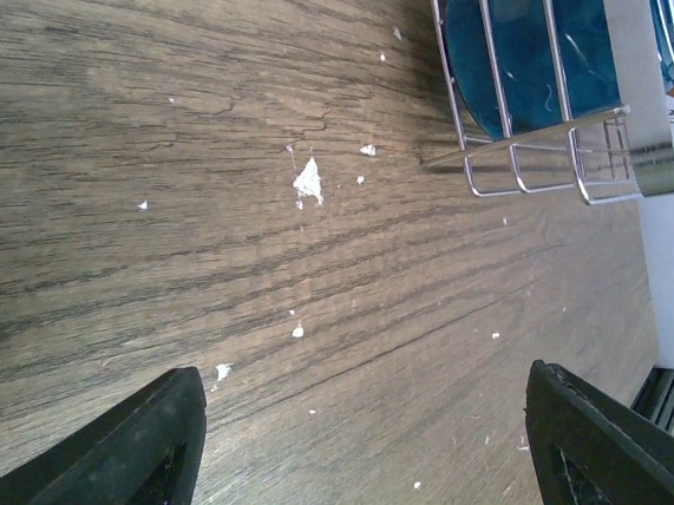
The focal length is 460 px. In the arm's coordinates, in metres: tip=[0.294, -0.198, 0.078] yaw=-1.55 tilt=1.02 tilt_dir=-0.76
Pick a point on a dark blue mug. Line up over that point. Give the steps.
Dark blue mug: pixel (521, 41)
Where the gripper would land: (194, 373)
Error right in the picture ≈ 0.111 m
Error up in the picture ≈ 0.139 m
Picture right, in the arm's axes = (cos(yaw), sin(yaw)) = (cos(-1.55), sin(-1.55)) = (0.021, -1.000)
Picture up, in the arm's axes = (-sin(yaw), cos(yaw)) = (1.000, 0.021)
Move = error right * picture right + error up * picture up = 0.111 * (0.021, -1.000) + 0.139 * (1.000, 0.021) = (0.141, -0.108) m
Goal = tip + move = (0.294, -0.198) + (0.141, -0.108) = (0.435, -0.306) m
Length of the move = sqrt(0.141^2 + (-0.108)^2) = 0.178 m
Lined up already (within 0.02 m)? 0.178 >= 0.02, so no
